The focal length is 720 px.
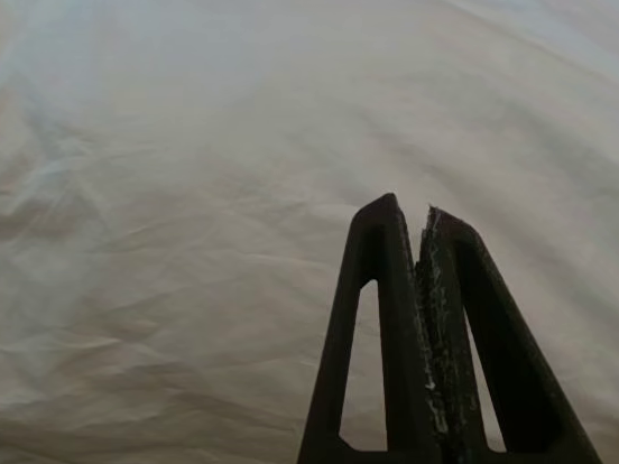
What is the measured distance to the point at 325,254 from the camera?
0.377 meters

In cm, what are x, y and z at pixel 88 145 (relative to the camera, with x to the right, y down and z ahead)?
(-11.3, -4.4, 38.6)

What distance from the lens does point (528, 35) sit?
0.418 m

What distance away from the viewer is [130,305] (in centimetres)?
39.1

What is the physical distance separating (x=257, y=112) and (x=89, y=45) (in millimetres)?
105

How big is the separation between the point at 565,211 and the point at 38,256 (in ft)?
0.912

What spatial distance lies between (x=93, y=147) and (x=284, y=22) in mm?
128

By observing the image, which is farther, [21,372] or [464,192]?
[21,372]

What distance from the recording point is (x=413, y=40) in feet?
1.345

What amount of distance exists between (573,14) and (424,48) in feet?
0.346

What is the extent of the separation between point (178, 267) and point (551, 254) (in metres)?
0.194

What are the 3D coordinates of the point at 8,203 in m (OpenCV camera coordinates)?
(-0.157, -0.014, 0.393)

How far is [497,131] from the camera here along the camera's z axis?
0.380 meters

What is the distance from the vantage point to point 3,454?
511 millimetres

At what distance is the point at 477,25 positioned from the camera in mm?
423

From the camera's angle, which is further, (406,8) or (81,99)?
(406,8)

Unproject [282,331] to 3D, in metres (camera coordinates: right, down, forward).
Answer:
(-0.014, 0.053, 0.386)

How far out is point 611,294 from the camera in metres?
0.368

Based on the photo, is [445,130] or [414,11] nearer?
[445,130]

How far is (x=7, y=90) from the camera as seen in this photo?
0.399 metres

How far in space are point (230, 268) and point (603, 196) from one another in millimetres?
198
